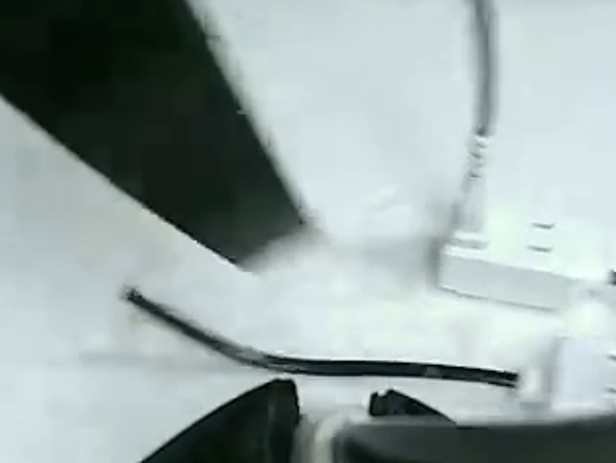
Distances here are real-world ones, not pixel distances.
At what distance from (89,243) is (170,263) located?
3.3cm

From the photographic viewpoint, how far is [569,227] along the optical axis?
0.978 ft

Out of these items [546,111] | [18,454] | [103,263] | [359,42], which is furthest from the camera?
[359,42]

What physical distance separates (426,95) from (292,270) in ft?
0.417

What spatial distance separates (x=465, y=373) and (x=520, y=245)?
0.048 metres

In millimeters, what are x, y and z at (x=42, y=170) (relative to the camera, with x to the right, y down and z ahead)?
(-108, -25, 373)

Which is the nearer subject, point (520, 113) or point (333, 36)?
point (520, 113)

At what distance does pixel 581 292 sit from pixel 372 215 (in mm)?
87

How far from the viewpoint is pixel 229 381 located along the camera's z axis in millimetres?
284

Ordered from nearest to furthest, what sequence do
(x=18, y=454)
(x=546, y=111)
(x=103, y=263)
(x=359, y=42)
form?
(x=18, y=454)
(x=103, y=263)
(x=546, y=111)
(x=359, y=42)

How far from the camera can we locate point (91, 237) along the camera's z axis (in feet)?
1.115

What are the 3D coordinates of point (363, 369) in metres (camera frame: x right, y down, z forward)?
(0.018, 0.044, 0.282)

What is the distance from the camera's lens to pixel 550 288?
29.3 cm

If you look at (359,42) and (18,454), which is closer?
(18,454)

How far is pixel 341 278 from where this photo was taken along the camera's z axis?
0.319 metres

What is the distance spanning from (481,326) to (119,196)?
0.154 m

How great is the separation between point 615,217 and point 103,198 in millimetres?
199

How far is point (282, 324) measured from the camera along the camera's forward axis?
0.303 m

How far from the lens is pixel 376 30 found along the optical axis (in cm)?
45.1

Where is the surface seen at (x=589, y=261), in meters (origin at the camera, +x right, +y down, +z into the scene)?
(0.093, 0.010, 0.292)

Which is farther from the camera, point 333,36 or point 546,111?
point 333,36

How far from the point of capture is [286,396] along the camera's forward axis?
5.07 inches

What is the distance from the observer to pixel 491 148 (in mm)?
375
